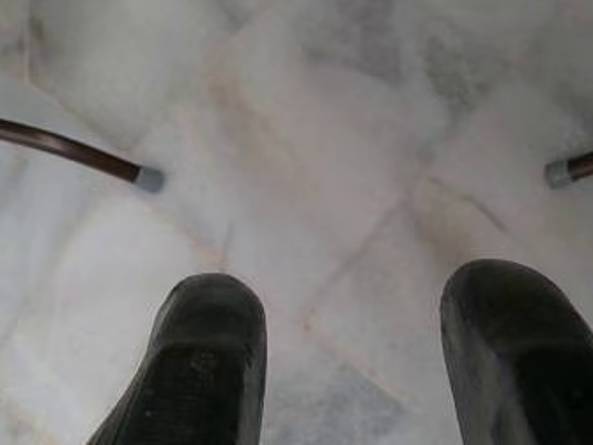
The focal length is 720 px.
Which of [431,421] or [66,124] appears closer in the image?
[431,421]

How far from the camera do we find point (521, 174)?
29.14 inches

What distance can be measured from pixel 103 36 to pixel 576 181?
57.3 cm

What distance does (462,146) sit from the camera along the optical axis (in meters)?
0.761

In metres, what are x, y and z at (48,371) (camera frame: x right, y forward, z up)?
(-0.266, 0.758, -0.160)

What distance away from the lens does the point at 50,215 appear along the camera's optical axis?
2.683 ft

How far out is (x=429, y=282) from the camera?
71.7cm

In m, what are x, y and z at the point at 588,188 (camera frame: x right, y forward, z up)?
(0.297, 0.725, 0.034)

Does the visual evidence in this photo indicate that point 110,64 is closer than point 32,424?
No

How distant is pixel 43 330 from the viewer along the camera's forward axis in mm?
774

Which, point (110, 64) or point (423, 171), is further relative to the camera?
point (110, 64)

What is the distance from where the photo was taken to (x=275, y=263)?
0.750m

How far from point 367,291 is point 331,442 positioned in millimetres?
154

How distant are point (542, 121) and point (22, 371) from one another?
0.617 meters

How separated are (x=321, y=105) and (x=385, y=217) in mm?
151

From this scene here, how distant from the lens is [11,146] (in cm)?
85.7

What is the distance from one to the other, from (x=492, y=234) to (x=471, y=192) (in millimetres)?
51

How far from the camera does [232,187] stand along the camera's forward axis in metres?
0.788

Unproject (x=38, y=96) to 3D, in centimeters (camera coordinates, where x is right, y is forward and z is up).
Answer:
(-31.1, 87.3, 15.0)

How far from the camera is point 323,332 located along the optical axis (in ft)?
2.358

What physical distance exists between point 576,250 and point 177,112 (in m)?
0.460
